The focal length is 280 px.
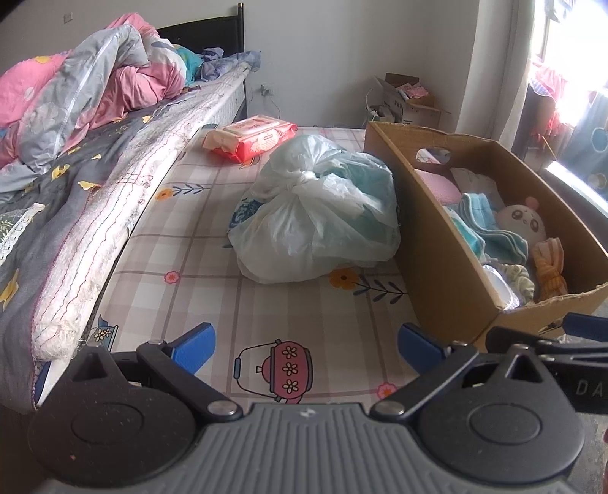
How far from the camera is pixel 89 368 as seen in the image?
69 millimetres

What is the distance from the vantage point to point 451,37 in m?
1.230

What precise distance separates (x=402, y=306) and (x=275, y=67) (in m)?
1.994

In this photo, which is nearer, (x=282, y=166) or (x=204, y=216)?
(x=282, y=166)

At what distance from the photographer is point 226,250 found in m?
0.374

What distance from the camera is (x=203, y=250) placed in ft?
1.215

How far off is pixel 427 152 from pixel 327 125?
69.08 inches

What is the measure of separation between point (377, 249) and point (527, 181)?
35.6cm

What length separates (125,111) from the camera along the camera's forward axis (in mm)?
863

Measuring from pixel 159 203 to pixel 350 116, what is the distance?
193.8 cm

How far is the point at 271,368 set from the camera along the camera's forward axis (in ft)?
0.861

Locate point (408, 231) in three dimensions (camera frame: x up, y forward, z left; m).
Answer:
(0.032, 0.322, -0.121)

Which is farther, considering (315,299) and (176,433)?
(315,299)

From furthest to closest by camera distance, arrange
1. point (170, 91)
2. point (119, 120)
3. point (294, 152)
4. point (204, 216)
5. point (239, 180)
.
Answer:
point (170, 91) → point (119, 120) → point (239, 180) → point (204, 216) → point (294, 152)

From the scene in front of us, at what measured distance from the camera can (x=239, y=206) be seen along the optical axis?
423 millimetres

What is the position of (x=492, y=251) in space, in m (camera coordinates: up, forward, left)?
(0.010, 0.325, -0.252)

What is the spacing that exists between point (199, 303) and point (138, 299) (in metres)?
0.084

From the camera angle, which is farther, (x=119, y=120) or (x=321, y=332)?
(x=119, y=120)

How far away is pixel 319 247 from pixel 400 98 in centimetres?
179.2

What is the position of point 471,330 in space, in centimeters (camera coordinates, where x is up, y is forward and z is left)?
(-6.0, 20.5, -13.9)

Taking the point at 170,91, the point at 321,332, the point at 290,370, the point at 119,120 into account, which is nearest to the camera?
the point at 290,370

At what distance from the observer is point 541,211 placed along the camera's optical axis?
0.354 m

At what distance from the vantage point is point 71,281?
0.239 metres
